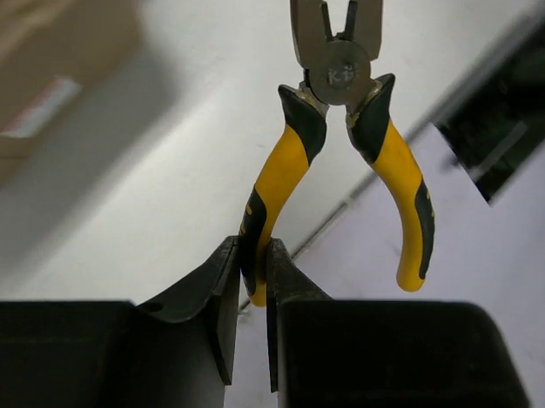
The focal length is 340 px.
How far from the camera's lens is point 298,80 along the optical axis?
337 millimetres

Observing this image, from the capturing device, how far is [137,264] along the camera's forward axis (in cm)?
32.1

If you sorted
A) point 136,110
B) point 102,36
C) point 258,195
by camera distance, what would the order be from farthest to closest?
1. point 136,110
2. point 102,36
3. point 258,195

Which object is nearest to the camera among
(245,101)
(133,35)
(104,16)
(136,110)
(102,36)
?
(104,16)

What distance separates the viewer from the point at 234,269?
11.4 centimetres

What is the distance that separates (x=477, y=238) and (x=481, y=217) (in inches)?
1.03

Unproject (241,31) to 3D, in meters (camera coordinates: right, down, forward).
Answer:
(-0.029, -0.162, 0.320)

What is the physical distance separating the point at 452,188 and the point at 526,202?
0.364 feet

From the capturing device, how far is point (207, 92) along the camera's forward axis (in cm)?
31.9

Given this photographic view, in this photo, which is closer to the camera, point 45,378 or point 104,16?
point 45,378

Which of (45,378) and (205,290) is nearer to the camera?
(45,378)

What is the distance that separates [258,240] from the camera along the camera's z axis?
131 millimetres

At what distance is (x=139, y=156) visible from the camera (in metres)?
0.311

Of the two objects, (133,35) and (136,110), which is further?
(136,110)

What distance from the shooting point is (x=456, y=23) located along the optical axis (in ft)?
1.214

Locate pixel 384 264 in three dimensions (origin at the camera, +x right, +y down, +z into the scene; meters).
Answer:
(0.124, 0.068, 0.381)

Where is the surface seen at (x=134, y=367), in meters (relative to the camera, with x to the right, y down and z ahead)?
(-0.016, 0.020, 0.040)

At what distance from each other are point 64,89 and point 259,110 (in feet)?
0.541

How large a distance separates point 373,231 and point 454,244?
110 mm

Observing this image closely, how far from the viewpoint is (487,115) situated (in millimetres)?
386

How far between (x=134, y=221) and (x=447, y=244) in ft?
1.126

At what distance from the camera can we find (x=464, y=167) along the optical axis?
0.391 metres

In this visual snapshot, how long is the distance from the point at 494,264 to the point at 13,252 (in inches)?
20.38
